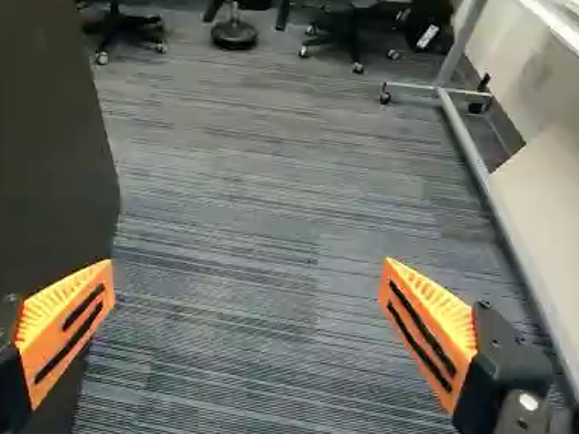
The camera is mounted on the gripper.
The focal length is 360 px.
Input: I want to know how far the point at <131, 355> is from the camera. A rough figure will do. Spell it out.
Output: Ninety-eight centimetres.
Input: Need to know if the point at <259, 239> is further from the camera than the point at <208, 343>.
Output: Yes.
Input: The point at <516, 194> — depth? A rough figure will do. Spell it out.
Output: One hundred forty-eight centimetres.
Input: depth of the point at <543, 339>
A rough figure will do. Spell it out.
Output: One hundred twenty-five centimetres.
